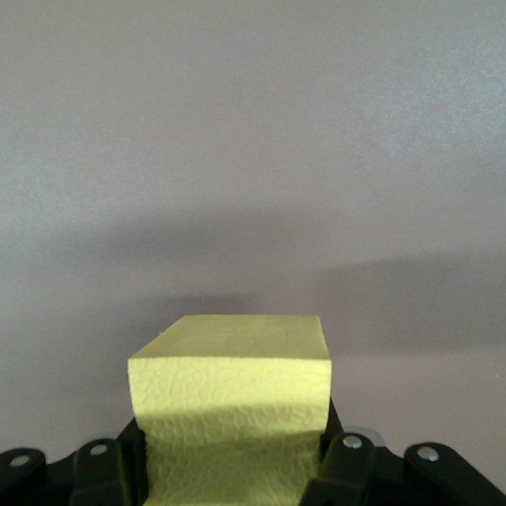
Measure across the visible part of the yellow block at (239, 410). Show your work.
True size ≈ 5.9 cm
Endpoints: (134, 410), (327, 410)
Size in pixels = 327 - 134 = 193 px
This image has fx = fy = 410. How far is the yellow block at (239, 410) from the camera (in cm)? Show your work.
Distance = focal length * true size / size in pixels = 410 * 5.9 / 193 = 12.5 cm
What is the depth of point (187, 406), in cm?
12.2
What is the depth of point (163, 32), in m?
0.254
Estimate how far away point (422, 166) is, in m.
0.253
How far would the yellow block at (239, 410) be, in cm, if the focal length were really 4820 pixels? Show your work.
Distance = focal length * true size / size in pixels = 4820 * 5.9 / 193 = 147.3 cm
